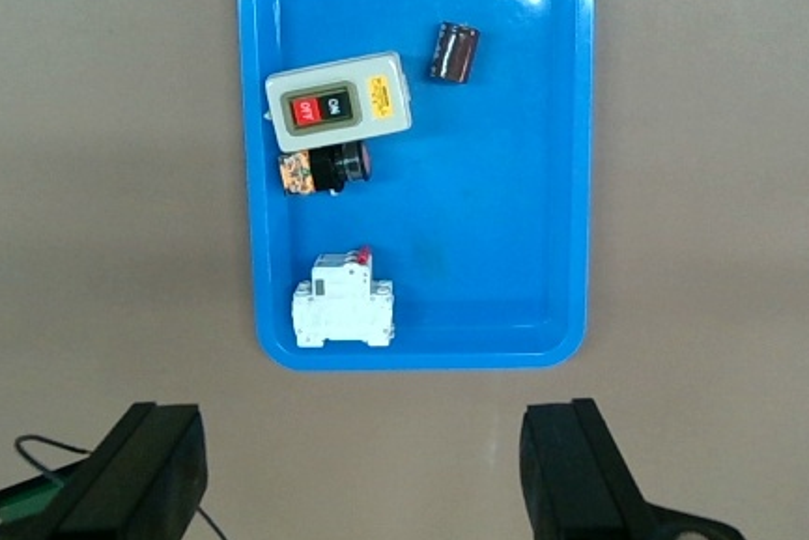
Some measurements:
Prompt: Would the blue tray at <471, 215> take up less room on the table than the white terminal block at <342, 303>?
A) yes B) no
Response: B) no

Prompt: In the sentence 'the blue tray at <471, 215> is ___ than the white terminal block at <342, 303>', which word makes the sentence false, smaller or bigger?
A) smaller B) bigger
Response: A) smaller

